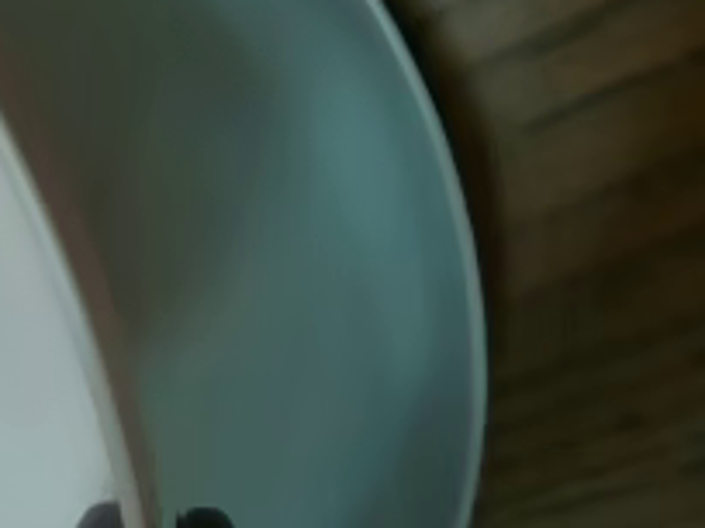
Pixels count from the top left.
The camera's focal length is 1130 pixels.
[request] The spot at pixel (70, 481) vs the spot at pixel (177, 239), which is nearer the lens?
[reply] spot at pixel (70, 481)
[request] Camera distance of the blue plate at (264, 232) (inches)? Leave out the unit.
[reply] 6.4
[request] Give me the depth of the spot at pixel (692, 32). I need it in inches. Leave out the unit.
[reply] 5.9
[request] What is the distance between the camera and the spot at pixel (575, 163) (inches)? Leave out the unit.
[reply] 6.2
